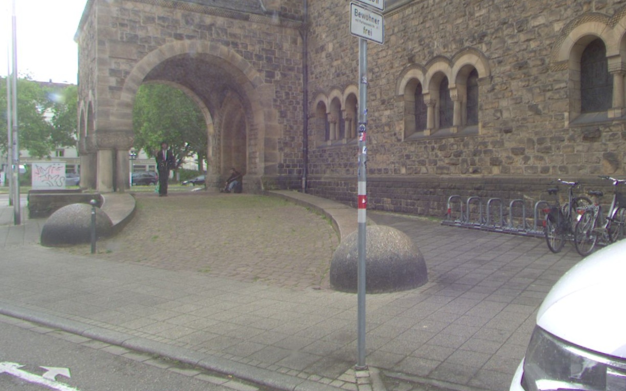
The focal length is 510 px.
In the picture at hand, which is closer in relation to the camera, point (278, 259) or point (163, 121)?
point (278, 259)

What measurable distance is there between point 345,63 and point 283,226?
743 centimetres

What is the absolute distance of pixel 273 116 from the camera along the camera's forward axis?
61.7ft

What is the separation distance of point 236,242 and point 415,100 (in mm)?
7079

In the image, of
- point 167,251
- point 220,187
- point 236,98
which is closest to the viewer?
point 167,251

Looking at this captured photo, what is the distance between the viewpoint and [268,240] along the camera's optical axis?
33.2 ft

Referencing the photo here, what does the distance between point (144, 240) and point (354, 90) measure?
8625 millimetres

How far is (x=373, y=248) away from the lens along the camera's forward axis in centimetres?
618

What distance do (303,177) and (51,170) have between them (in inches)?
1042

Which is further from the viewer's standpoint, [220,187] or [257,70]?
[220,187]

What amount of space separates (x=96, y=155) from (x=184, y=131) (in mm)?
59444

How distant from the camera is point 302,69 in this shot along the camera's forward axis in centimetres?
1928

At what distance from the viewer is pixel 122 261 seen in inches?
346

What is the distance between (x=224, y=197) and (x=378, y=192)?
18.2ft

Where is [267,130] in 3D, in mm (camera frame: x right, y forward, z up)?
(-1639, 18764, 2293)

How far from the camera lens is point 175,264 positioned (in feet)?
27.8

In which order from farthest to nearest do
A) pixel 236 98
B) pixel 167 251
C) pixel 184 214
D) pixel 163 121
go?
pixel 163 121, pixel 236 98, pixel 184 214, pixel 167 251

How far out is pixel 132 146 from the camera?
661 inches

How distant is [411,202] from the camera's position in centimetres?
1383

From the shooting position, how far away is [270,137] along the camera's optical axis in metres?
18.8

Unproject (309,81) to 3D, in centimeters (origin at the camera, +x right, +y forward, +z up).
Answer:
(-13, 1919, 417)

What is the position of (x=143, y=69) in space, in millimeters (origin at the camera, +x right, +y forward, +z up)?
(-5381, 16741, 3880)

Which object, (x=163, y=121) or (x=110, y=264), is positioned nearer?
(x=110, y=264)
